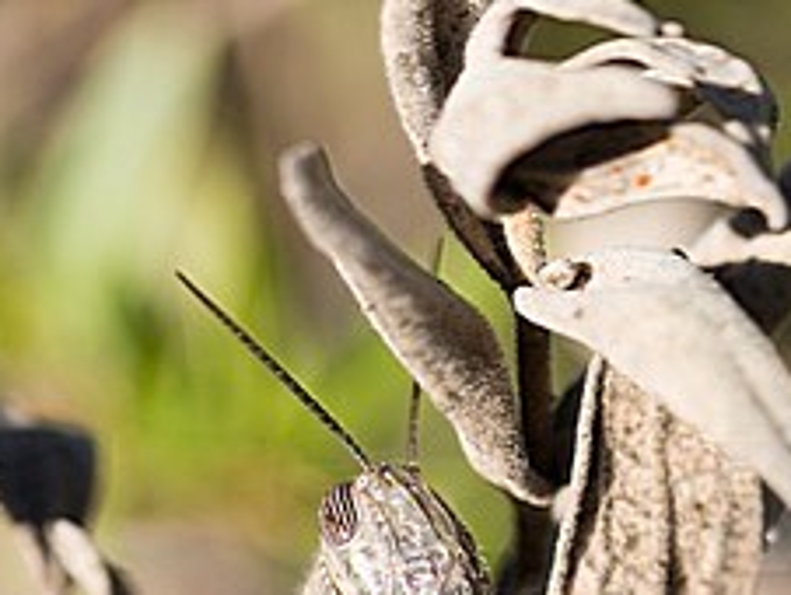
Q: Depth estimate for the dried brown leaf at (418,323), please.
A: 18.4 centimeters
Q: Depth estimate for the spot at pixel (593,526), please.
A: 19.7 centimeters
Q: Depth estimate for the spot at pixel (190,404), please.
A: 31.4 centimeters
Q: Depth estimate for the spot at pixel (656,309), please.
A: 18.4 centimeters
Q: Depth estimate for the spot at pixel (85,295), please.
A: 31.8 centimeters
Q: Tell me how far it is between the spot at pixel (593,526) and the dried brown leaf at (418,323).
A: 1.8 centimeters
